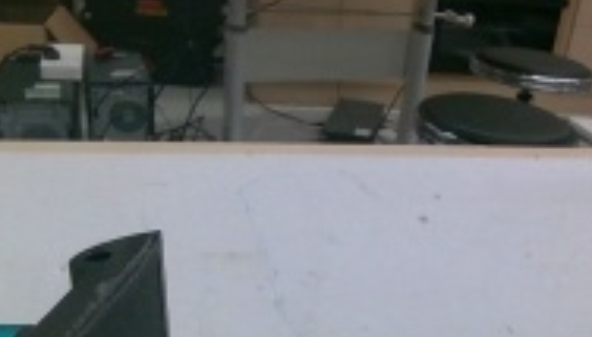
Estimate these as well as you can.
the surface at <543, 55> ↔ the surface at <118, 26> distance ... 1.66 metres
depth of the surface at <562, 250> ... 0.34 metres
est. distance the surface at <533, 7> to the surface at <423, 26> ... 1.07 metres
the surface at <118, 26> camera depth ... 2.79 metres
